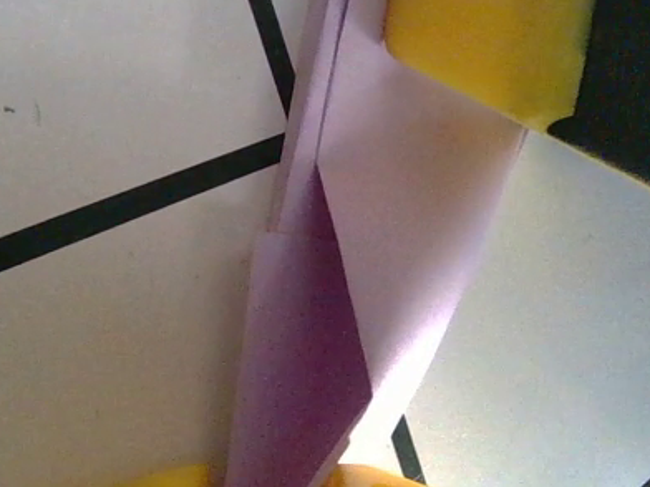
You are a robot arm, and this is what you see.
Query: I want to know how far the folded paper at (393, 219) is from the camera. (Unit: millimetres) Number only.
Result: 111
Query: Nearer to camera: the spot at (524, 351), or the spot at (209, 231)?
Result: spot at (209, 231)
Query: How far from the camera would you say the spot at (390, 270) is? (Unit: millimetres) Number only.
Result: 111
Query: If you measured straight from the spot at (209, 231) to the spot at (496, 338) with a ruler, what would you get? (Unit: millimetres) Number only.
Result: 62
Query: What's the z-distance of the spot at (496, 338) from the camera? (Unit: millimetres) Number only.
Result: 126
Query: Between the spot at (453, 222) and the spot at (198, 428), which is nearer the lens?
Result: spot at (198, 428)
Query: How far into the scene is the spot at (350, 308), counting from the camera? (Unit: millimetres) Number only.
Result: 106
